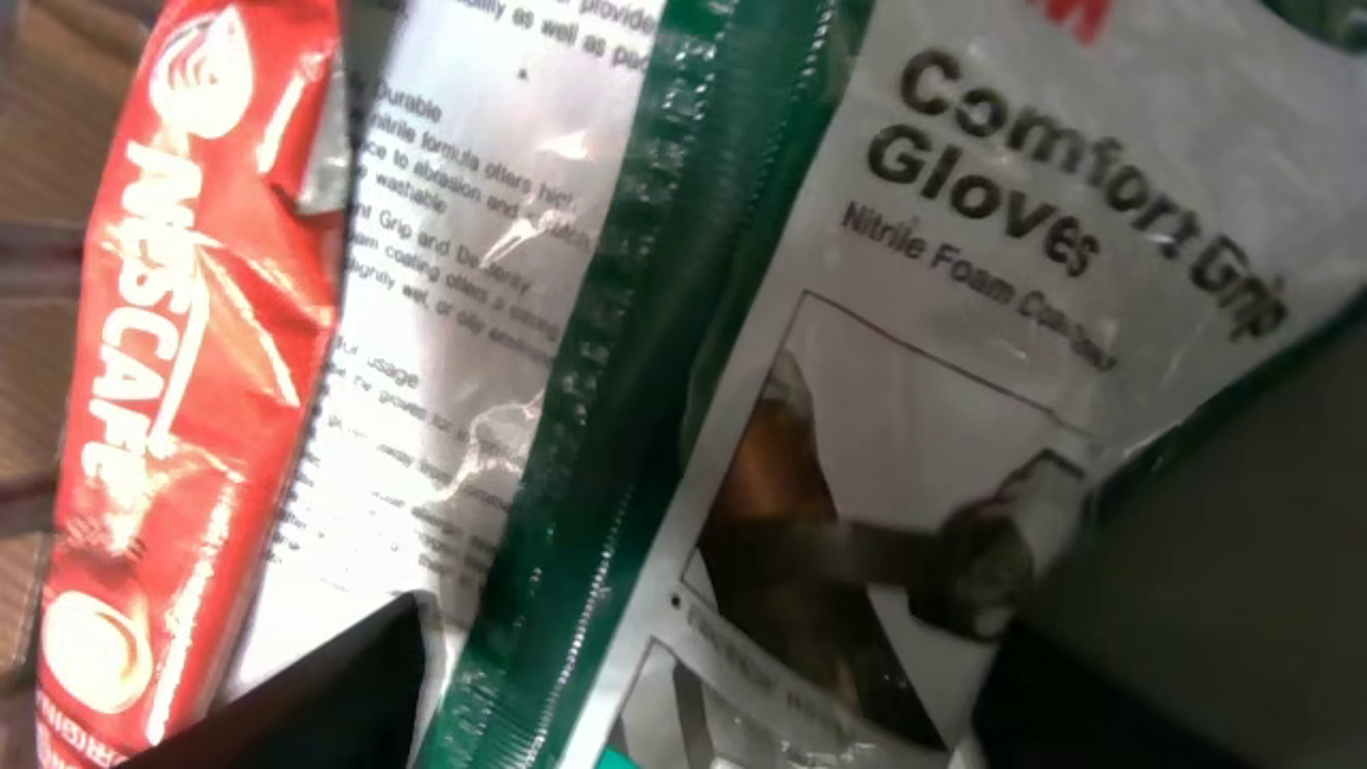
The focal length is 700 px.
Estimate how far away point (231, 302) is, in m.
0.09
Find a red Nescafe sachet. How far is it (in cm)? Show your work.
Pixel: (171, 364)
Edge pixels: (73, 370), (310, 399)
Apparent size = sqrt((310 - 73)^2 + (399 - 370)^2) = 239 px
Actual size: about 3.1 cm
Depth = focal length * actual size / apparent size = 700 * 3.1 / 239 = 9.1 cm
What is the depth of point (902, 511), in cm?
8.0
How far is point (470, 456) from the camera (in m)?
0.09
